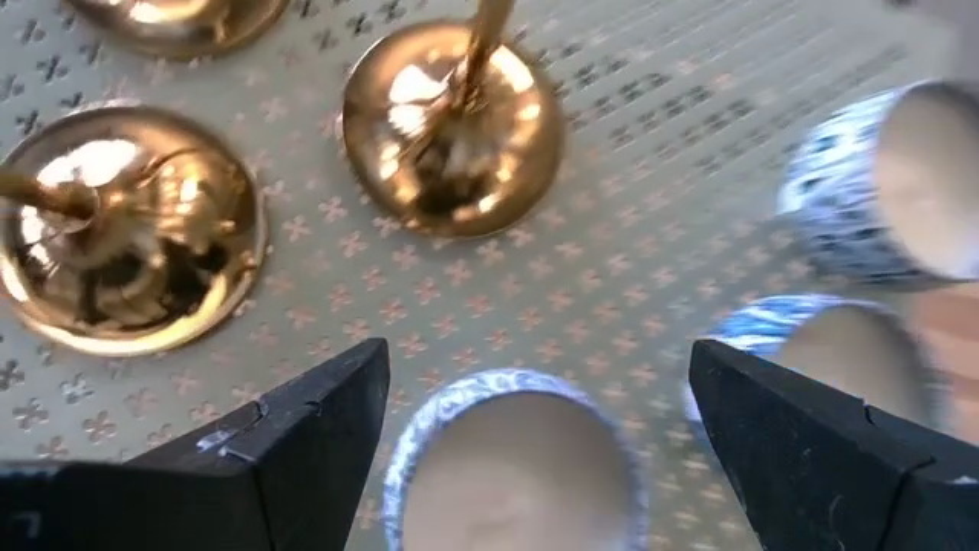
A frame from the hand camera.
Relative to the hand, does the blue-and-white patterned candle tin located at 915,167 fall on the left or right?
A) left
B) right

B

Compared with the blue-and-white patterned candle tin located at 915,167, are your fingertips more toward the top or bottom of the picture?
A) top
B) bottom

B

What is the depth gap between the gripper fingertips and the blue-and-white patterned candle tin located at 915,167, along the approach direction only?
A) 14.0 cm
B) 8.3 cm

B

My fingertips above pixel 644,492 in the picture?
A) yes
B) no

A

